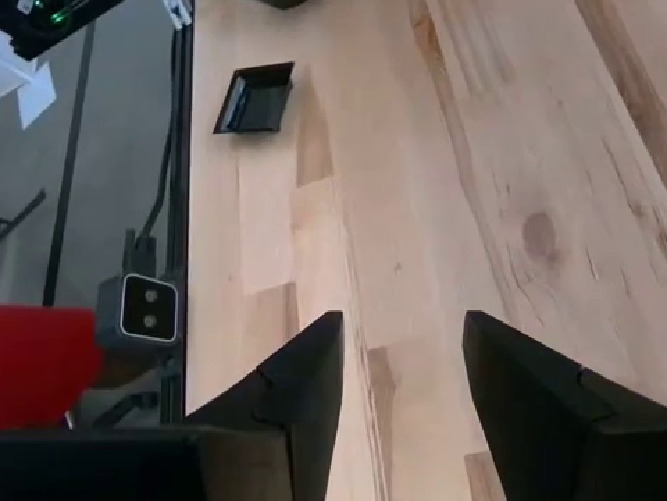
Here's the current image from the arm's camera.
**Give me the range from the camera to the square plate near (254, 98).**
approximately 36.8 centimeters

**need to line the fingers up with the square plate, which way, left or right?**
left

**For pointing straight at the square plate, is the needed shift up or down in the camera frame?**
up

